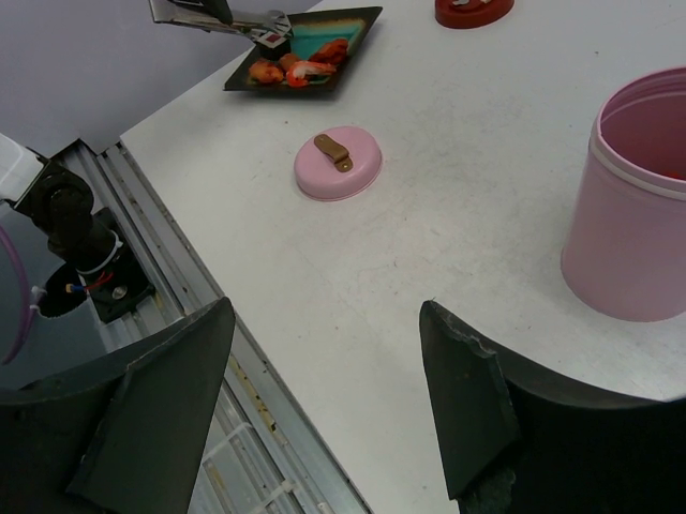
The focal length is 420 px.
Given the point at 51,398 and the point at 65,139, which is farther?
the point at 65,139

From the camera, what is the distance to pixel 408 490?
0.311 metres

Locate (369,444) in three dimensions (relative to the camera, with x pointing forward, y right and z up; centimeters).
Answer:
(33.7, 2.1, -14.6)

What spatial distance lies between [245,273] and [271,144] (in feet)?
0.703

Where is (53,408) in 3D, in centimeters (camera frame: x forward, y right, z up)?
(5.8, -4.1, -2.0)

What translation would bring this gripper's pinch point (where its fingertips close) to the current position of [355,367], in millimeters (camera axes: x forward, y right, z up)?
(226, 17, -77)

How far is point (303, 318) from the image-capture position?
419 mm

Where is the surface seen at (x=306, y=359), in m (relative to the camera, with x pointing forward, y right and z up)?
(0.394, -0.035, -0.090)

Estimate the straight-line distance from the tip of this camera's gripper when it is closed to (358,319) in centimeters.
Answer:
25.5

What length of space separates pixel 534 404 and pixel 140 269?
531 millimetres

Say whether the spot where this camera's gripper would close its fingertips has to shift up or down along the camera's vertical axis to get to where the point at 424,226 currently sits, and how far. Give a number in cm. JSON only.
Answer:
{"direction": "up", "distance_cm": 5.5}

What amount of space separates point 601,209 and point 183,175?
0.530 meters

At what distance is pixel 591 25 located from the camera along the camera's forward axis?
542mm

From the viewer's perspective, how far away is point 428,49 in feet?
2.004

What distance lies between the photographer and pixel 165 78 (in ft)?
2.501

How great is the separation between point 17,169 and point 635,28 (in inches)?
28.33

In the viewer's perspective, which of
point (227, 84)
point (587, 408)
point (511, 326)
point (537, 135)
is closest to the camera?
point (587, 408)

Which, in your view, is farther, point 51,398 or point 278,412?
point 278,412

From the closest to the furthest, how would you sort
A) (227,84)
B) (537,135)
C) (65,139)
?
(537,135) → (227,84) → (65,139)

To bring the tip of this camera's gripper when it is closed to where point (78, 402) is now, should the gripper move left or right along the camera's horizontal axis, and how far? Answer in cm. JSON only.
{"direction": "left", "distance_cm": 3.5}

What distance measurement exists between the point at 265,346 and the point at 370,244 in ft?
0.492

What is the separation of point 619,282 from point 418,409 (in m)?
0.180

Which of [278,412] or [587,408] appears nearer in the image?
[587,408]

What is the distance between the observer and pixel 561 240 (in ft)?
1.272

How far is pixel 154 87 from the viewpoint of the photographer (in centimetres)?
76.0

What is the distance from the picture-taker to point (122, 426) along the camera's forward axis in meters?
0.076

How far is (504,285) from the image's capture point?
379 mm
